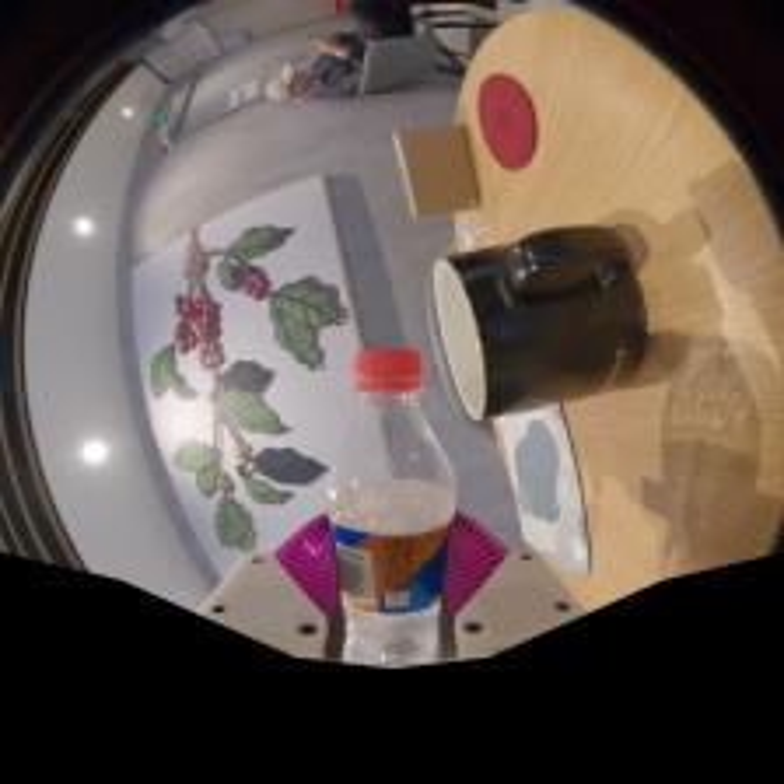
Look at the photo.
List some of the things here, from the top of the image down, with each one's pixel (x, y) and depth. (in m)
brown cardboard box: [435, 162], 0.248 m
black mug: [547, 316], 0.116 m
coffee plant wall picture: [246, 323], 1.186 m

